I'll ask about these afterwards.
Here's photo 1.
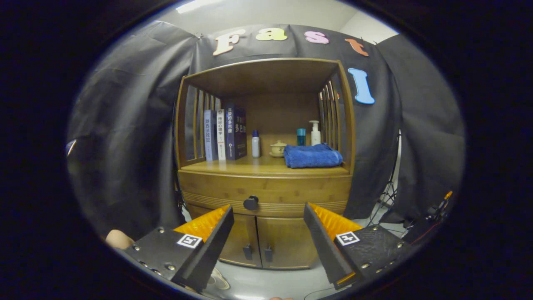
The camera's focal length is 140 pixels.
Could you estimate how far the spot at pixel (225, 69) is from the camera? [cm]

37.1 cm.

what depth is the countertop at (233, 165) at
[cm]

47.7 cm.

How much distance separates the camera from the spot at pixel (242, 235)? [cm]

42.5 cm.

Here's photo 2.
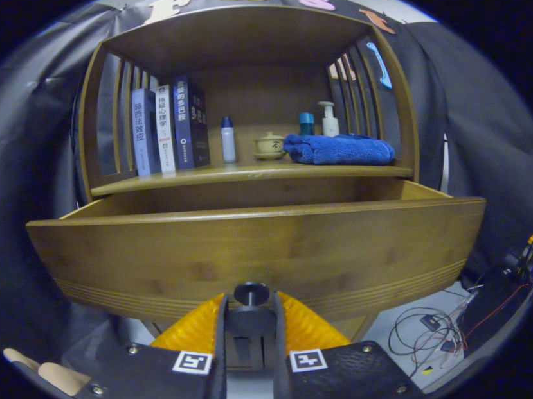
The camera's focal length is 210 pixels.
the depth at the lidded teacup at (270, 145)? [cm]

52.4 cm.

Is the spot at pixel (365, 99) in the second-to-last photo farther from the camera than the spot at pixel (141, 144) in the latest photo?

Yes.

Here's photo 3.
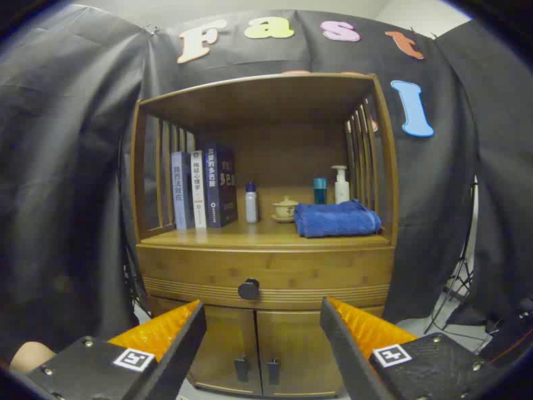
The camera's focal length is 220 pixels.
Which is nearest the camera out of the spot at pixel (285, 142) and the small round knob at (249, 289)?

The small round knob at (249, 289).

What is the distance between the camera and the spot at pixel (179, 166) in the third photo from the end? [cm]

41.7 cm.

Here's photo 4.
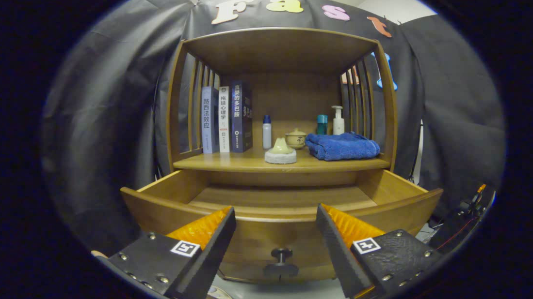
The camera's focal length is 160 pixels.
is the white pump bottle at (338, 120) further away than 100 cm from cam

No.

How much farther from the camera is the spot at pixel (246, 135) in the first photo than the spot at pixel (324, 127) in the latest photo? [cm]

15.7 cm.

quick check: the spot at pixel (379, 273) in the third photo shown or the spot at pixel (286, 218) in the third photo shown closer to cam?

The spot at pixel (379, 273) in the third photo shown.

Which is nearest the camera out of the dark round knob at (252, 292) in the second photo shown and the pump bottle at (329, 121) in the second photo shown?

The dark round knob.

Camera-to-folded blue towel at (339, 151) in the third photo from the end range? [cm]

33.4 cm.

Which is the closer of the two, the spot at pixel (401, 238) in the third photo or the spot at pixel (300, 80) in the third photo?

The spot at pixel (300, 80) in the third photo.

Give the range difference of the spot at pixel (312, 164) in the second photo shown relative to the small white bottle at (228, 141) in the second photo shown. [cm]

-17.4 cm.

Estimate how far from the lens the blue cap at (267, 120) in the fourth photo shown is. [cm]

59.9 cm.

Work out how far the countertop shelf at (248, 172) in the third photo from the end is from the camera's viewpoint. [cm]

29.0 cm.

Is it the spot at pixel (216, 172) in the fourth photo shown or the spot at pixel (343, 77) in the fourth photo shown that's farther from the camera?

The spot at pixel (343, 77) in the fourth photo shown.

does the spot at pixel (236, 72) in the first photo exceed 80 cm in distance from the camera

No.

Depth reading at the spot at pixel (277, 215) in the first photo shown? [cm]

38.4 cm.

